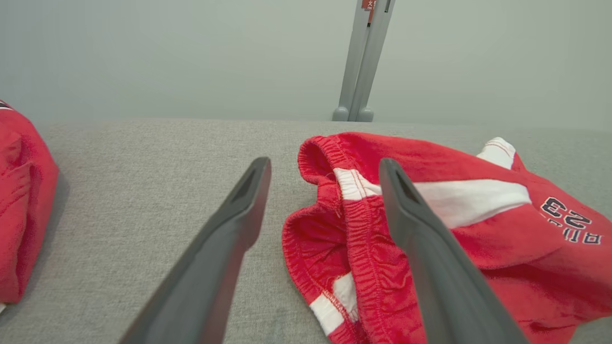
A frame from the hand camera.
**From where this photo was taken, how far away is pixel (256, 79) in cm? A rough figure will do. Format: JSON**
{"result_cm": 60}

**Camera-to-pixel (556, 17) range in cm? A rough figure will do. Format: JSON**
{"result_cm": 56}

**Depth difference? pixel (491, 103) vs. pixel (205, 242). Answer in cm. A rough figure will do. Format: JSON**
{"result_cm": 64}

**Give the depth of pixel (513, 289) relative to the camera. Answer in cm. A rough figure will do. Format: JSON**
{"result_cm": 17}

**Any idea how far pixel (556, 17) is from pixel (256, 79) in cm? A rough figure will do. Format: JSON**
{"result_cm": 72}

